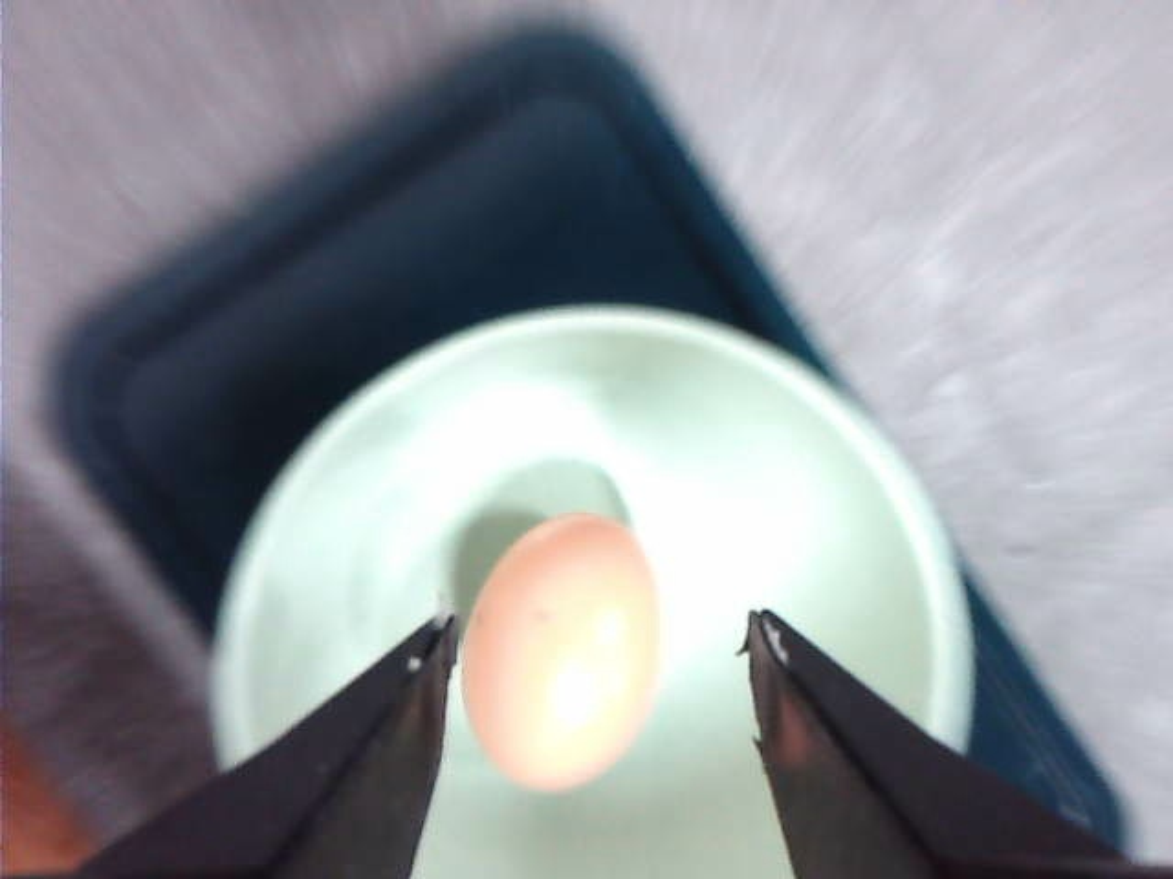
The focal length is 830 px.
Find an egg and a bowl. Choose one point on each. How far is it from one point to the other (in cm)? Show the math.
Egg: pixel (559, 658), depth: about 17.5 cm
Bowl: pixel (662, 422), depth: about 19.0 cm
Difference across the image: about 5.5 cm
Depth difference = 19.0 - 17.5 = 1.5 cm
Total distance = sqrt(difference across the image^2 + depth difference^2) = sqrt(5.5^2 + 1.5^2) = 5.7 cm
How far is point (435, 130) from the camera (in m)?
0.202
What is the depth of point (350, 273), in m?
0.204
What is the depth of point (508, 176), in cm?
20.6
